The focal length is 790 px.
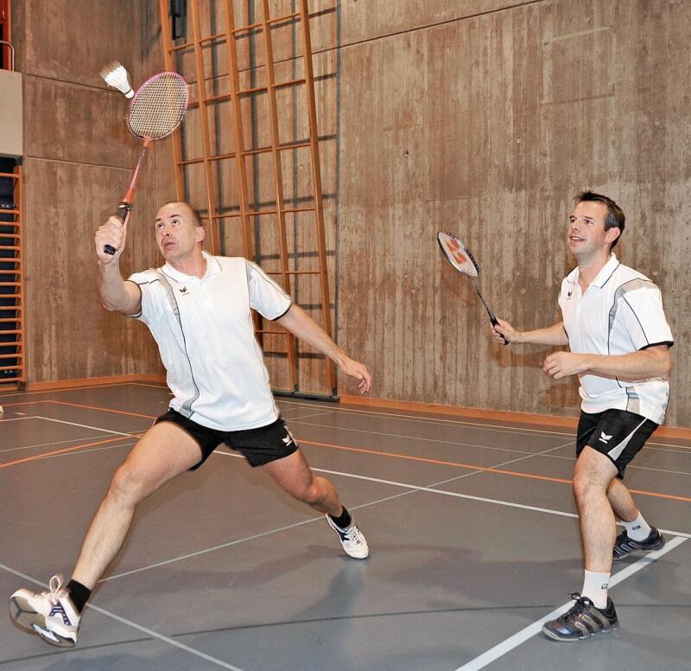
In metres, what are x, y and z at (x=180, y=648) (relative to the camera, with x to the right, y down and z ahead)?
(-0.57, 1.09, 2.74)

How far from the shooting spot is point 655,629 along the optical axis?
2889mm

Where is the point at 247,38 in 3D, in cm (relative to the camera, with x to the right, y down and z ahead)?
(-125, -378, 1001)

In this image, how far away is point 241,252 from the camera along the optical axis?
10.3 meters

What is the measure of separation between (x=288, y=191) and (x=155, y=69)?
3.25 meters

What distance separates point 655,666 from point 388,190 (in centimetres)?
680

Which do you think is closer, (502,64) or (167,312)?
(167,312)

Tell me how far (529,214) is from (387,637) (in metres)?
5.68

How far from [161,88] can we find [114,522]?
8.45 feet

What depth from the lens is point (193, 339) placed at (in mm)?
3041

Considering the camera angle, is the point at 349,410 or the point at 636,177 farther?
the point at 349,410

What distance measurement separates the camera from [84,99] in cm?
1088

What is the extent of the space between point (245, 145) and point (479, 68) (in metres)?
3.37

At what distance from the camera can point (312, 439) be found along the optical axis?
6844 mm

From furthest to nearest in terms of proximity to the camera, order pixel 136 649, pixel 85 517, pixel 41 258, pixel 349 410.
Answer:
1. pixel 41 258
2. pixel 349 410
3. pixel 85 517
4. pixel 136 649

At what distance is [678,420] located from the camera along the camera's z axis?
702 centimetres

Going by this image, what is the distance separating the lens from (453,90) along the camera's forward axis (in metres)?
8.26

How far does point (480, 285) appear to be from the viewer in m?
8.18

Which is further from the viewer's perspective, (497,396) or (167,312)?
(497,396)

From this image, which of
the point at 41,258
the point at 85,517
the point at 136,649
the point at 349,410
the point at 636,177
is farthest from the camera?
the point at 41,258

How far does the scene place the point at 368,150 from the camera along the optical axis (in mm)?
8977

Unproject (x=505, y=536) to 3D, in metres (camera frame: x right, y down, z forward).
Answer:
(0.83, 1.04, 4.07)

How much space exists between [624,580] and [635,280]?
52.5 inches
